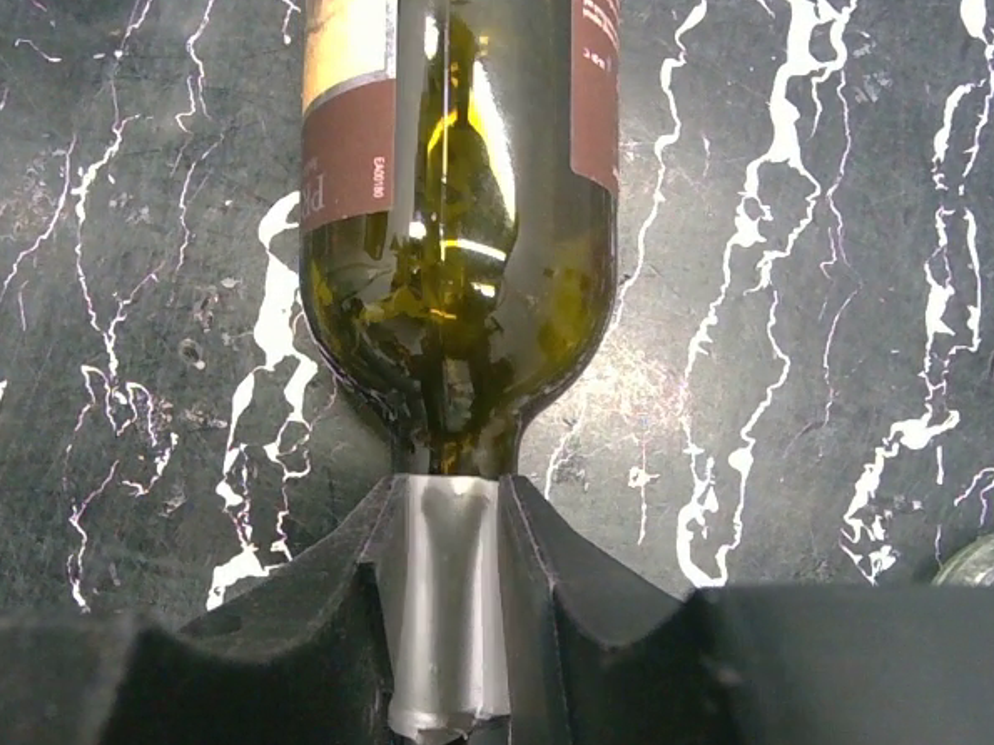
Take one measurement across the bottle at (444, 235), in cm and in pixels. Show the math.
True size ≈ 6.4 cm
Opposite edges: (301, 235), (615, 235)
Size in pixels = 615 - 301 = 314 px
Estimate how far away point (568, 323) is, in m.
0.14
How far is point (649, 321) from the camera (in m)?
0.21
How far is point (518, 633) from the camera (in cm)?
11.3
